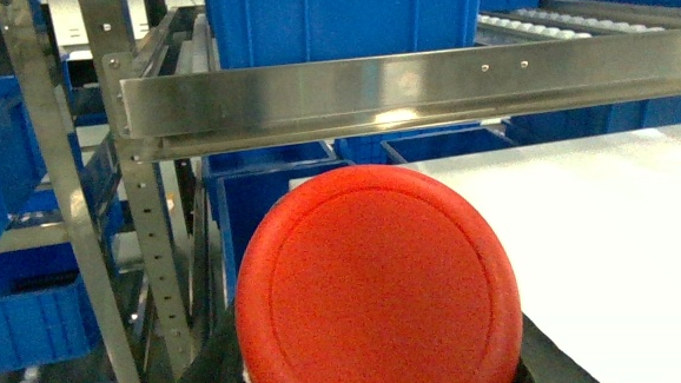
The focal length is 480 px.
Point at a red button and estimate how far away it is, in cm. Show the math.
Location: (381, 292)
Edge pixels: (237, 287), (517, 287)
Size in pixels = 517 - 237 = 280 px
Real size: about 3.9 cm
Distance from the camera = focal length * real size / size in pixels = 480 * 3.9 / 280 = 6.7 cm
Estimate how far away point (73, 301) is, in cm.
89.5
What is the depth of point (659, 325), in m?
0.437
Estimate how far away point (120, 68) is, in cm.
62.4
